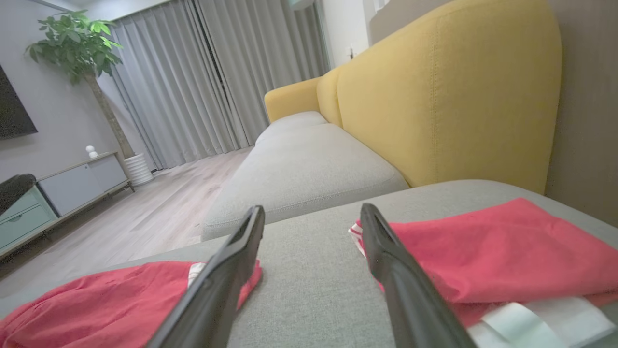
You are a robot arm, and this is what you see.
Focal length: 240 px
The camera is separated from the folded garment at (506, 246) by 21 cm.
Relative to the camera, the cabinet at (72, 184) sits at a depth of 200 cm.
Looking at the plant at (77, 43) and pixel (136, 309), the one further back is the plant at (77, 43).
